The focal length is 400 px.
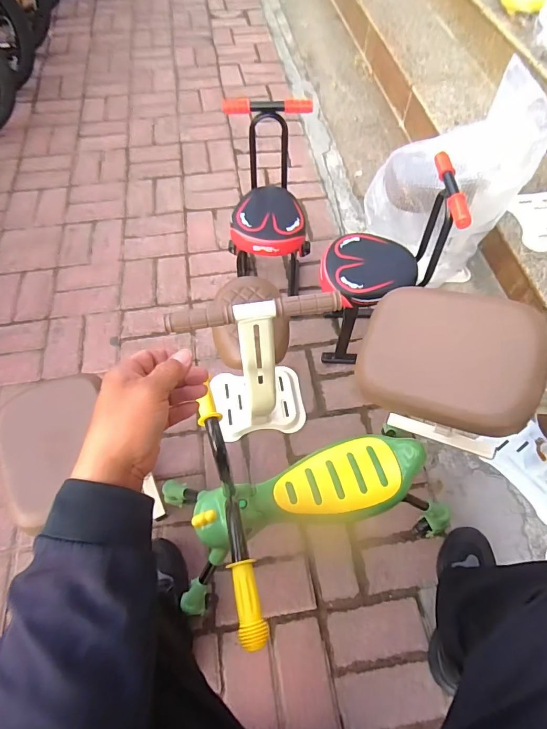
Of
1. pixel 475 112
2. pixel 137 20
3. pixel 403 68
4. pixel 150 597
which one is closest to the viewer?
pixel 150 597

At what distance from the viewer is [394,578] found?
813mm

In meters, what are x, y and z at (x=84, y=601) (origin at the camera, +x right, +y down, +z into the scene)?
(-0.134, 0.169, 0.285)

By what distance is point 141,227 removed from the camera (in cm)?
129.4

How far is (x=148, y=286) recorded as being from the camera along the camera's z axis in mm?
1183

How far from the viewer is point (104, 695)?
0.271 metres

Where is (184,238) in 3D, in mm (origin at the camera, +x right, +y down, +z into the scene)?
(-282, -401, 1273)

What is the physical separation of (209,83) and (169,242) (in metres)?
0.899

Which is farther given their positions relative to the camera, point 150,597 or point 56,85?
point 56,85

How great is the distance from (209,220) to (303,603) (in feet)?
3.615

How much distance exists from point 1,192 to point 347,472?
1509 millimetres

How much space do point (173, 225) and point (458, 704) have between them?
129.8 cm

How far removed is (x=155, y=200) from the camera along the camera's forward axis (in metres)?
1.360

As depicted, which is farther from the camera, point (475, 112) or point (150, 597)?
point (475, 112)

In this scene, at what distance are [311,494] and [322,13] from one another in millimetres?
2415

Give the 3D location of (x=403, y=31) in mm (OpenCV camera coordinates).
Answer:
(537, -1377, 1658)

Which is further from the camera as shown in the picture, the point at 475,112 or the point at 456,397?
the point at 475,112

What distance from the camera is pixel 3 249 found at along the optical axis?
1.289m

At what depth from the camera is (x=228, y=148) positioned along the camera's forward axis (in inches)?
58.19

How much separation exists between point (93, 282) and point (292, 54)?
1.513m

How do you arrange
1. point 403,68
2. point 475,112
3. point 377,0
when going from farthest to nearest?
point 377,0, point 403,68, point 475,112

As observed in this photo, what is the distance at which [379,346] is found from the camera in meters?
0.588

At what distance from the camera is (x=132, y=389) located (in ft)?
1.137
